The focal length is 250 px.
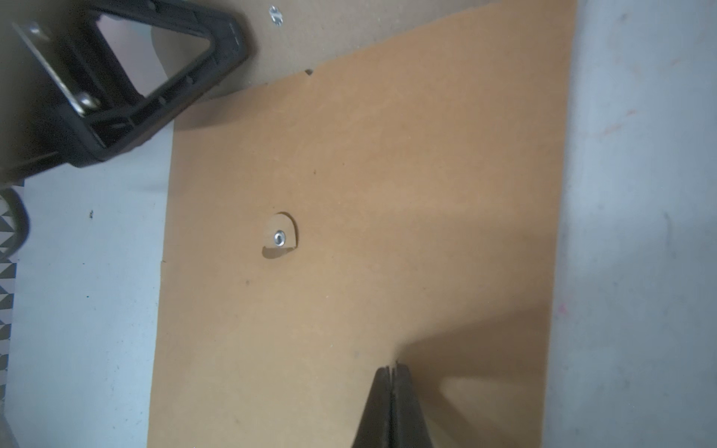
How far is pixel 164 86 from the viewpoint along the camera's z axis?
0.123 m

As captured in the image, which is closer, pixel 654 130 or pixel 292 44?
pixel 654 130

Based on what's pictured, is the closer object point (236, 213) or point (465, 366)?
point (465, 366)

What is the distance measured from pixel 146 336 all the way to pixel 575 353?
0.261 m

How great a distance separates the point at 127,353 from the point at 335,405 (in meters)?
0.207

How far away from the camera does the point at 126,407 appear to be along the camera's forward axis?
0.199m

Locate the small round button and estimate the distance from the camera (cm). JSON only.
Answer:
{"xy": [279, 237], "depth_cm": 12.5}

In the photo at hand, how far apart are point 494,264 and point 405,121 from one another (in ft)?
0.193

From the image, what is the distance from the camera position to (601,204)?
7.2 centimetres

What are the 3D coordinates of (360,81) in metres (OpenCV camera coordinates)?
(-0.004, -0.060, 0.108)

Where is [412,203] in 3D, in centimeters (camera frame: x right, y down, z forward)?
(1.7, -1.0, 9.5)

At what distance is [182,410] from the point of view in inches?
6.39

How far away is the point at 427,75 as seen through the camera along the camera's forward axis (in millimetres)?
95

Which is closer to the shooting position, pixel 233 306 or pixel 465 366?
pixel 465 366

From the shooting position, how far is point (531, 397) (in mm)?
76

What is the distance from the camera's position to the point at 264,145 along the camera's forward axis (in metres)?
0.134

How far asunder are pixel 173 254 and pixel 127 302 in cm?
8.6

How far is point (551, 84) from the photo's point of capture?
78 millimetres
